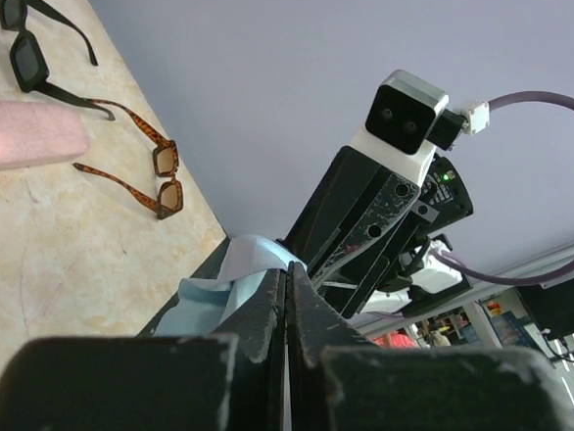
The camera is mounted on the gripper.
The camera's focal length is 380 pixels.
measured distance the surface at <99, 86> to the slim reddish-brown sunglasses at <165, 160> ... 14.4 cm
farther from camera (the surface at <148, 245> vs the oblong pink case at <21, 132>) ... The surface at <148, 245>
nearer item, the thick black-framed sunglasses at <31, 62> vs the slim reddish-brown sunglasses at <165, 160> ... The thick black-framed sunglasses
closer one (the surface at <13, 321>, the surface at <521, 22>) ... The surface at <13, 321>
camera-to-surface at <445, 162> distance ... 31.9 cm
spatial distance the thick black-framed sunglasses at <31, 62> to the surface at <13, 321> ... 29.0 cm
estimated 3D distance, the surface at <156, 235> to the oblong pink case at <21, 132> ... 22.5 cm
